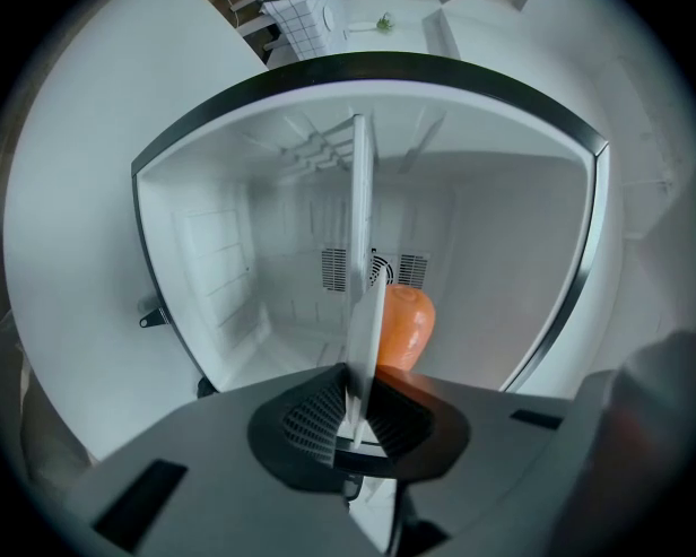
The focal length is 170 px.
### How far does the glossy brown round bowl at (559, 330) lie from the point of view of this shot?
not in the image

